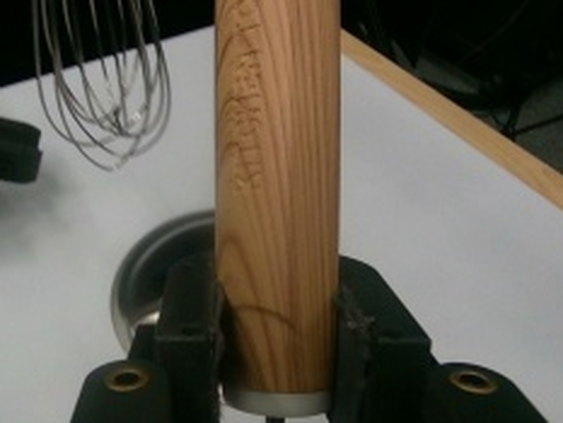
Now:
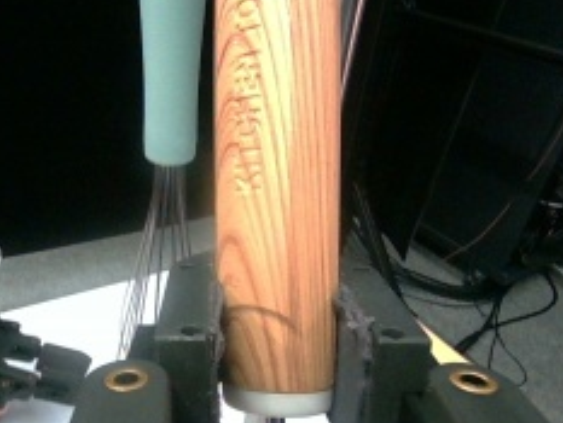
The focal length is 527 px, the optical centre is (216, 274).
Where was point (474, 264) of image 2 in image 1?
[492, 66]
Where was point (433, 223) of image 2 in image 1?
[449, 22]
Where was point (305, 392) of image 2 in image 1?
moved
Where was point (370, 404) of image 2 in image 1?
on the gripper
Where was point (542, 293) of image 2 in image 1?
out of view
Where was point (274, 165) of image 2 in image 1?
moved
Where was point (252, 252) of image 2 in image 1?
moved
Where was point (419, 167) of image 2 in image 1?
out of view
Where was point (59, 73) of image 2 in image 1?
out of view
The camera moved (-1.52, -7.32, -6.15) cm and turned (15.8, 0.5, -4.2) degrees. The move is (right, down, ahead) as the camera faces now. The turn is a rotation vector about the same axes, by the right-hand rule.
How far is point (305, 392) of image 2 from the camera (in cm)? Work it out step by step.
Same point in image 1: it moved, so can't triangulate
Depth by eye ~ 9.2 cm
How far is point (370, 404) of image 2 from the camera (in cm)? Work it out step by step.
Same point in image 1: it moves with the camera, so can't triangulate
Depth by eye ~ 7.6 cm
